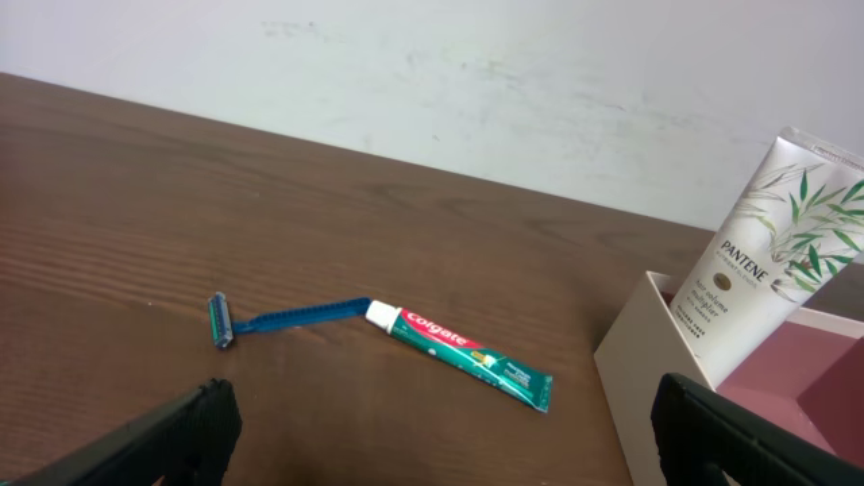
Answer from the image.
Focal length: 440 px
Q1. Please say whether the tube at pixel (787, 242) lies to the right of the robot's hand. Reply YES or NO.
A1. YES.

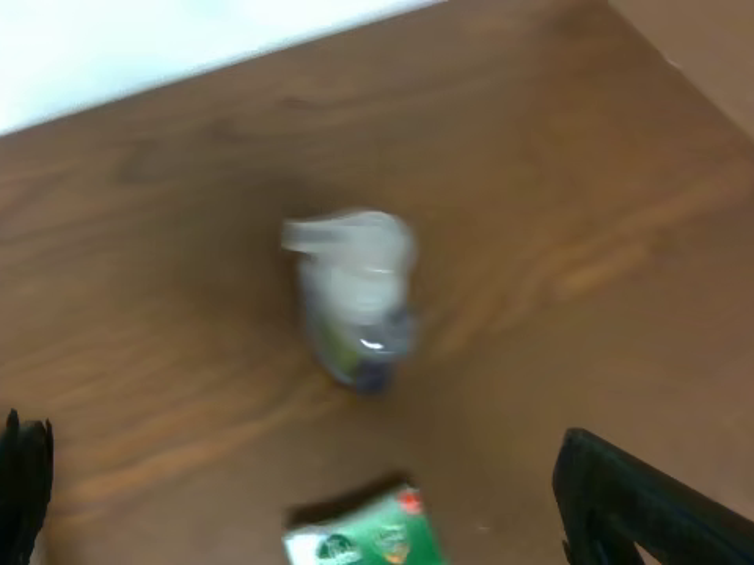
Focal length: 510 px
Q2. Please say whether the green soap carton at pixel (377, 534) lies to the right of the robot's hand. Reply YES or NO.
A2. YES.

